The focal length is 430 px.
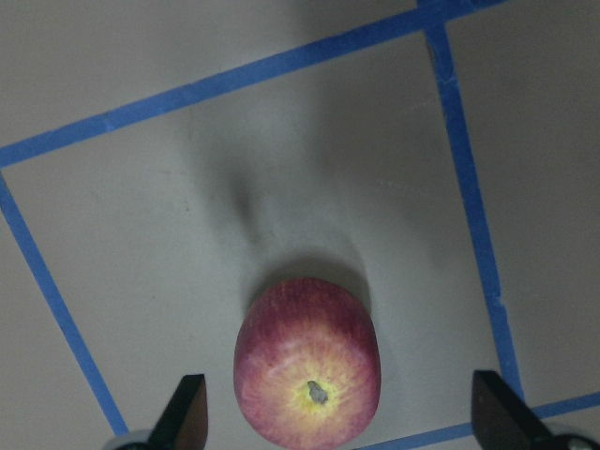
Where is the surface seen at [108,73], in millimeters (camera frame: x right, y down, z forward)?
(-93, -74, 208)

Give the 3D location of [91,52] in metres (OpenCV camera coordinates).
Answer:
(-0.100, -0.082, 0.206)

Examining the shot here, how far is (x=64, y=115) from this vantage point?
0.214 metres

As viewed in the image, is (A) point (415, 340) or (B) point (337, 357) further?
(A) point (415, 340)

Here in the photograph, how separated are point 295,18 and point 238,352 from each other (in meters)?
0.158

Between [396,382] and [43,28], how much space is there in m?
0.259

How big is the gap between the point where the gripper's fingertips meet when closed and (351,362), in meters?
0.033

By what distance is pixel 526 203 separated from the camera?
8.74 inches

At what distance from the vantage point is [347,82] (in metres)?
0.208

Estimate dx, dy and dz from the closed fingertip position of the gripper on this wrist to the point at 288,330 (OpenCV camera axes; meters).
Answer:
(-0.019, -0.011, 0.032)

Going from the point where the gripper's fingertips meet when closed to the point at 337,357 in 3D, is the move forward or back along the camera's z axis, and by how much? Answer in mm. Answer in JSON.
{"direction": "forward", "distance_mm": 30}

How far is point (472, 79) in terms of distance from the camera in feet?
0.676

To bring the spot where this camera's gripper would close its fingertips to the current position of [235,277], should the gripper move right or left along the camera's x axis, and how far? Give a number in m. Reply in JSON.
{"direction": "left", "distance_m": 0.049}

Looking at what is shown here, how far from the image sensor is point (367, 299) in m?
0.239

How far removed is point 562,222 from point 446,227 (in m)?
0.059

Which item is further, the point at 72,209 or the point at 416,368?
the point at 416,368

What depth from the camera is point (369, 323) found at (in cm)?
21.3

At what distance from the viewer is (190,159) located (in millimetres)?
219

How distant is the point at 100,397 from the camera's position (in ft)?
0.855

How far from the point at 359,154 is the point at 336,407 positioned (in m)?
0.120

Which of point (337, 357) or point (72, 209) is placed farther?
point (72, 209)

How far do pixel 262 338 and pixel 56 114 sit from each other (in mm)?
149

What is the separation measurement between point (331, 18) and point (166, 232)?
0.441 feet

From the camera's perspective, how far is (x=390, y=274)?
0.769 feet

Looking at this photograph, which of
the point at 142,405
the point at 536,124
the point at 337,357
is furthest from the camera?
the point at 142,405

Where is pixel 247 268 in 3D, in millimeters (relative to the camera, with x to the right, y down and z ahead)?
(-30, 23, 235)

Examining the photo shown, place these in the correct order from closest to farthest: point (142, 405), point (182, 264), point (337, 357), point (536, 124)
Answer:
point (337, 357)
point (536, 124)
point (182, 264)
point (142, 405)
